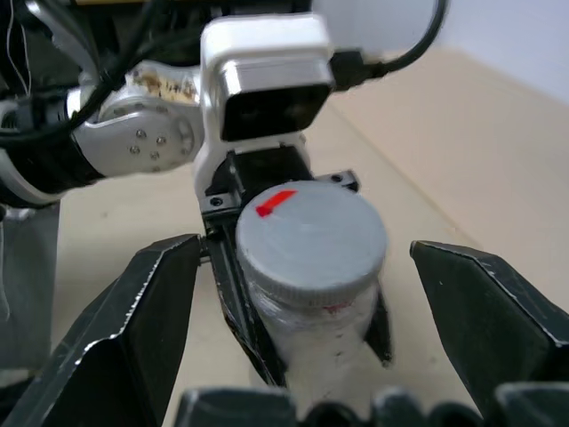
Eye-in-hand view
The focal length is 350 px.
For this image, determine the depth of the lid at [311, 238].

103 millimeters.

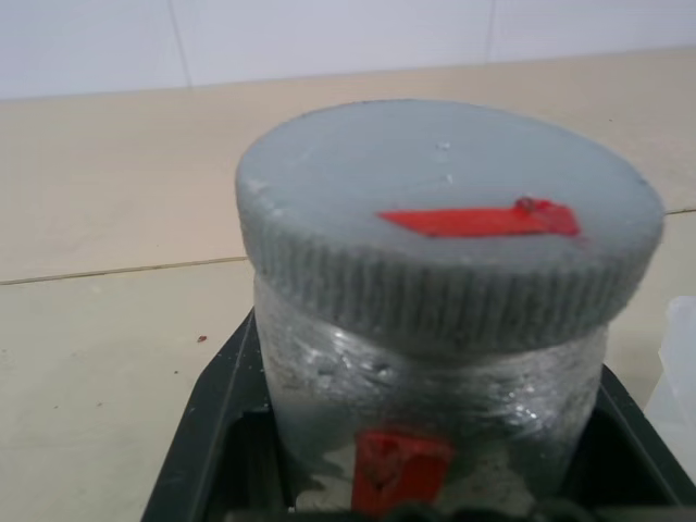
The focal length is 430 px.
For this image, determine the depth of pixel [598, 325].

52 millimeters.

